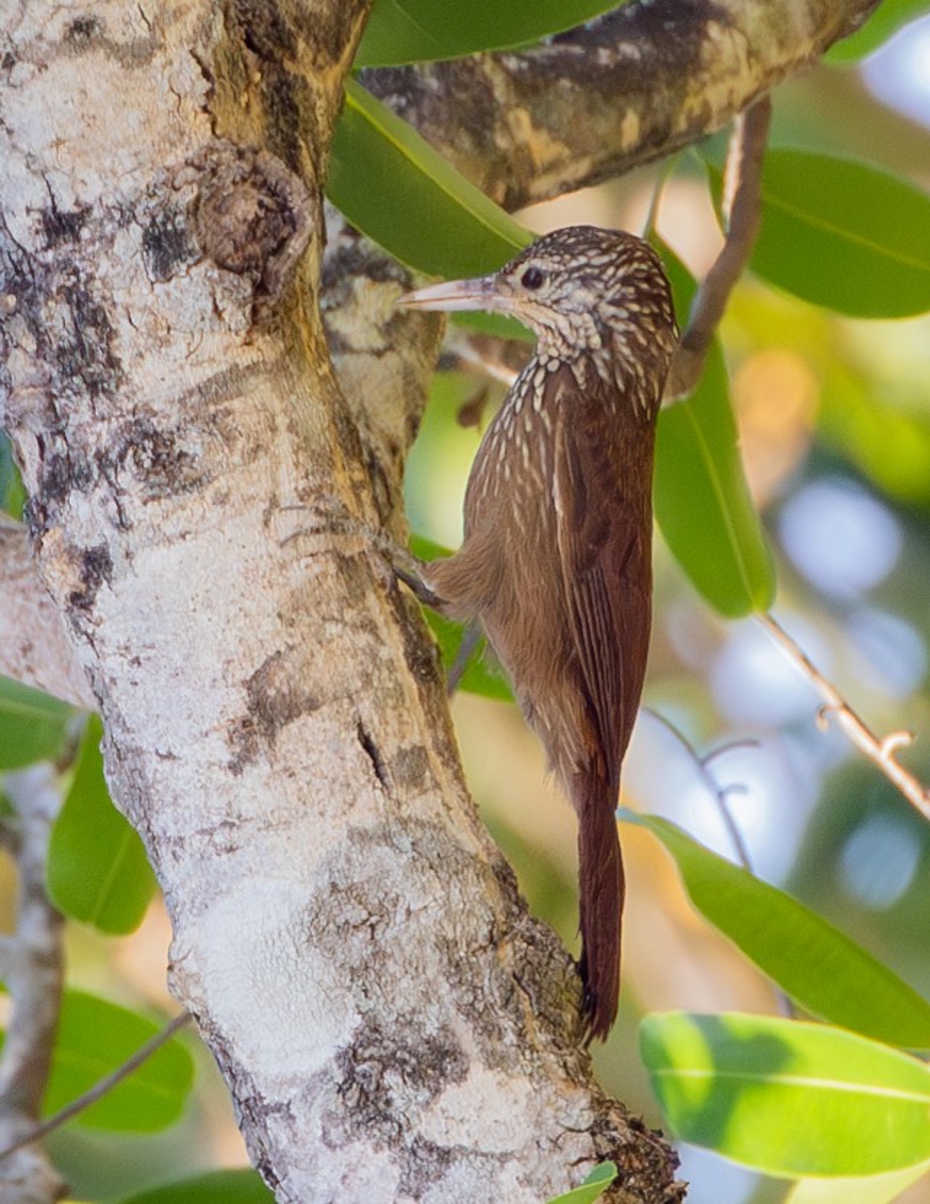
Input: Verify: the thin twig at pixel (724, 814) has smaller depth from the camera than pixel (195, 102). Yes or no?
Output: no
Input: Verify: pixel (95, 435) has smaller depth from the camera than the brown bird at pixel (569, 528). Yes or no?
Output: yes
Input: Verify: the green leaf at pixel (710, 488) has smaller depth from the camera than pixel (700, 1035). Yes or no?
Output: no
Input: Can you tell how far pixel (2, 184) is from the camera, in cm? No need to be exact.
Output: 43 cm
